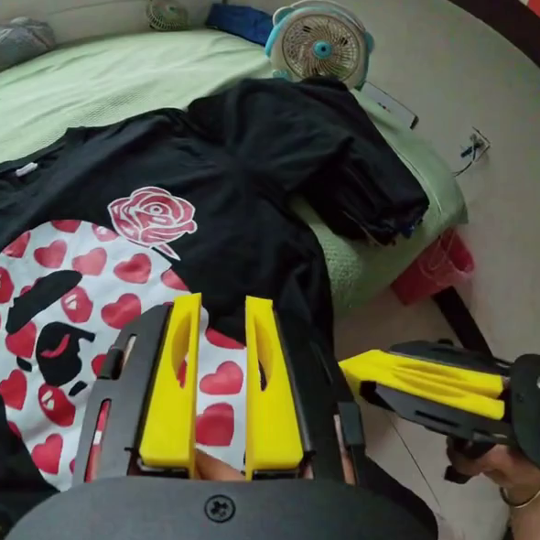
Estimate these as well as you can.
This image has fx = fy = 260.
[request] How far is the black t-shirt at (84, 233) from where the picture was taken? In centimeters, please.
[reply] 24.4
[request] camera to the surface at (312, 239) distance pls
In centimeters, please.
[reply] 33.1
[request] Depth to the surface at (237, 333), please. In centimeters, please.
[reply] 24.9
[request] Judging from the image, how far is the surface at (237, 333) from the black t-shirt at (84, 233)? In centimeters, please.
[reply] 20.9
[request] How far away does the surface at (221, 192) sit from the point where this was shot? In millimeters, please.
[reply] 327
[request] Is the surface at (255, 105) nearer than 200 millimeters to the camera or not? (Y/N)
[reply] N
